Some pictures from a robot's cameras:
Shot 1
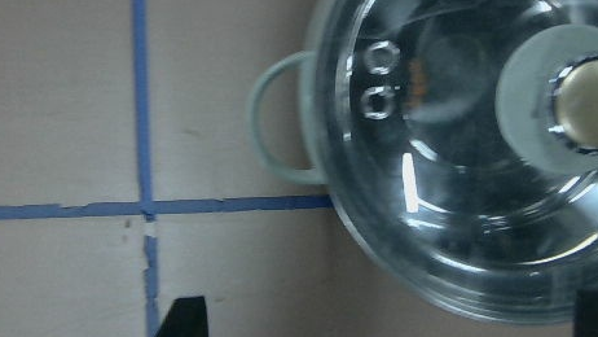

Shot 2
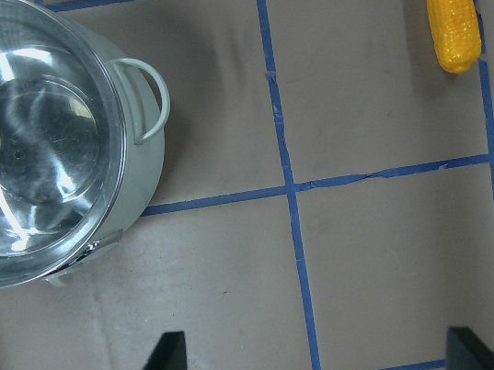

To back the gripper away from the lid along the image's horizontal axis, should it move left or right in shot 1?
Left.
